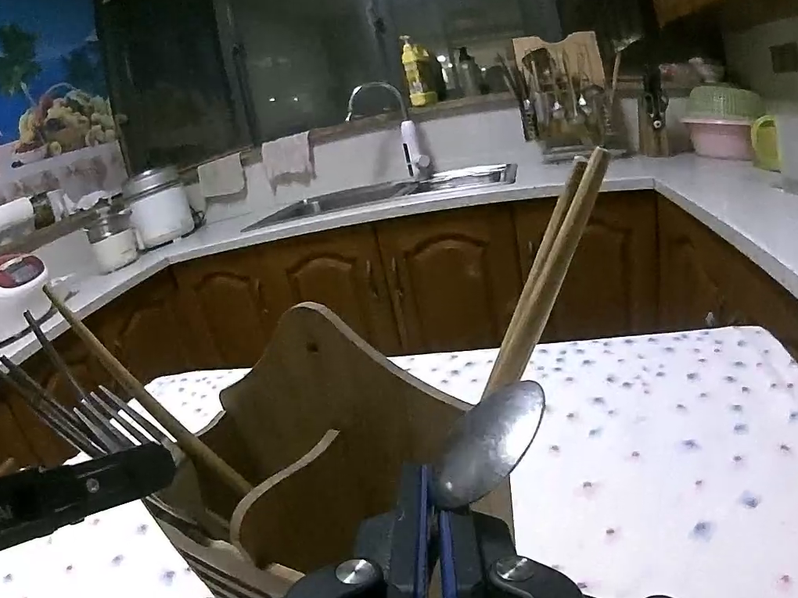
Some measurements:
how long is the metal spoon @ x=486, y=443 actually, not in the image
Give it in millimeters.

Estimated 35 mm.

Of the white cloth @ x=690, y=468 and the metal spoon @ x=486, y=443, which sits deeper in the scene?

It's the white cloth.

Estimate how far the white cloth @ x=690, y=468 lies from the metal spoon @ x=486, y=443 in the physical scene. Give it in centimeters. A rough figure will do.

Roughly 25 cm.

